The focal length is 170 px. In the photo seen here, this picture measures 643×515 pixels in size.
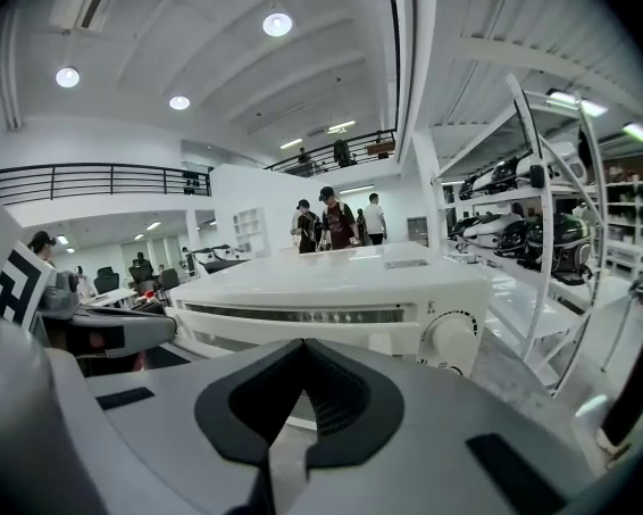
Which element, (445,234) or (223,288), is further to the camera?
(445,234)

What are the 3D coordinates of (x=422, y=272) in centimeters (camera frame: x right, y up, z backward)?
(10.2, -1.5, -16.1)

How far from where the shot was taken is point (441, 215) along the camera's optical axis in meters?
2.297

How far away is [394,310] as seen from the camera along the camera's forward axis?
145 millimetres

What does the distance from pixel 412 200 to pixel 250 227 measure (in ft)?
16.007

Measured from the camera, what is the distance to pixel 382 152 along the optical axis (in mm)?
4551

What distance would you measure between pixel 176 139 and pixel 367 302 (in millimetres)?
6400

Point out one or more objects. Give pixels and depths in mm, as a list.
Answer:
- round knob [448, 341]: 124 mm

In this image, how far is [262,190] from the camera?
3.964 metres

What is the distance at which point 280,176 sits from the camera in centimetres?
385.7

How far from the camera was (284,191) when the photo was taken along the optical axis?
3884mm

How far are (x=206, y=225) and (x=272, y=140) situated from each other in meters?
4.095

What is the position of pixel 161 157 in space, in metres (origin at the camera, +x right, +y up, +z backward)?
(-4.254, 2.717, -2.995)

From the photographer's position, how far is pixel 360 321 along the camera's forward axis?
0.152m

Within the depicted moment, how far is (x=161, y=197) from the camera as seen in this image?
3.113 m

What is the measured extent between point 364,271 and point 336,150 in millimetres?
5947

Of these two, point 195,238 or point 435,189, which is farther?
point 195,238

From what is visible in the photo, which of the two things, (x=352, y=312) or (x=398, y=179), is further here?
(x=398, y=179)
